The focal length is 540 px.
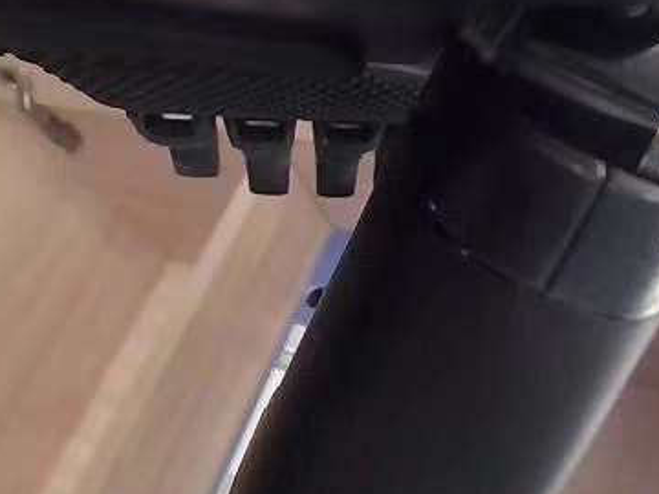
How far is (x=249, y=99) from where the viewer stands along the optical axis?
86 mm

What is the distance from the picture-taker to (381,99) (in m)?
0.08

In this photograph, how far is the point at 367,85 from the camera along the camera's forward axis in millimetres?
75

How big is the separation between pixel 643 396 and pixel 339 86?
1.707ft

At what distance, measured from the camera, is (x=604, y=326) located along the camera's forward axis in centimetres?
4.8

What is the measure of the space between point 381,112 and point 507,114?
0.04 m

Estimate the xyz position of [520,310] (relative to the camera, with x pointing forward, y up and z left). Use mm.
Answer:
(48, -6, -17)

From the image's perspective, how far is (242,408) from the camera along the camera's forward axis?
46.6 cm

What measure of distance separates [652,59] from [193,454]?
0.43 meters

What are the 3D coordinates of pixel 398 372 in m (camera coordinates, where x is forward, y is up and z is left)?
(0.052, -0.012, -0.007)

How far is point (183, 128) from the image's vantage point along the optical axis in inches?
5.42

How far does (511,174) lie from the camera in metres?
0.05

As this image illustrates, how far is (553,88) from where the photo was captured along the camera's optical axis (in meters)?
0.05

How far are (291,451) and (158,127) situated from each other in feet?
0.31

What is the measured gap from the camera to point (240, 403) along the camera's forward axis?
461 millimetres

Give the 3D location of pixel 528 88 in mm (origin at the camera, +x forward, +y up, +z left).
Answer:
(49, 14, -18)

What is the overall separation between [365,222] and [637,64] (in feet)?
0.10
